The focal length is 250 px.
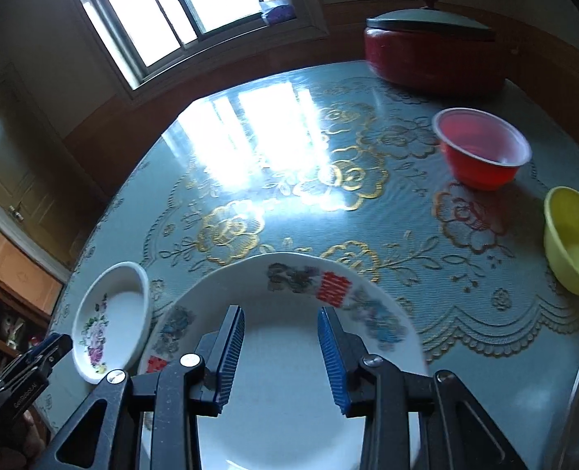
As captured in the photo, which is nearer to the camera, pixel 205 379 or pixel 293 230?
pixel 205 379

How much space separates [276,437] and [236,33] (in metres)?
1.58

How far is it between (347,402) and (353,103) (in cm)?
45.9

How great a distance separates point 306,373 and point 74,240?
2749 mm

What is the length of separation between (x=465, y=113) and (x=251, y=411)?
371 millimetres

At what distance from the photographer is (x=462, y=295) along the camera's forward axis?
16.4cm

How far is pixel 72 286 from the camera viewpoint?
328mm

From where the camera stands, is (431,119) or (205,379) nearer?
(205,379)

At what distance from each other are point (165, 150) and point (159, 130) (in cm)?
133.5

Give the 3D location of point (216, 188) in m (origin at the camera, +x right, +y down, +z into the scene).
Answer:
(-0.103, -0.066, 0.346)

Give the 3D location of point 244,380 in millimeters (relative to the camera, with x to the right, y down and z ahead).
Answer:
(-33, 109, 165)

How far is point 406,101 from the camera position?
368 mm

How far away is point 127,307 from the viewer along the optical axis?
244mm

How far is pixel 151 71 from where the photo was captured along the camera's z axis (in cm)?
128.4

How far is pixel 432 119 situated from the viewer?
317 mm

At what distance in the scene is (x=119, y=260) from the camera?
0.32 metres

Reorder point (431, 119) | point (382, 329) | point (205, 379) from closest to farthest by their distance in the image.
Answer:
point (205, 379), point (382, 329), point (431, 119)

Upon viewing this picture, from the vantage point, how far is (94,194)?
2098 mm

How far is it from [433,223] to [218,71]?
146.1 centimetres

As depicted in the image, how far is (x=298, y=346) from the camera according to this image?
0.17 metres

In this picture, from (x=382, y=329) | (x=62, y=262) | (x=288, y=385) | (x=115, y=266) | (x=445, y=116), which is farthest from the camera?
(x=62, y=262)

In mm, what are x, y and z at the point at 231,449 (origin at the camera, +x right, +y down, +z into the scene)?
(-41, 156, 131)
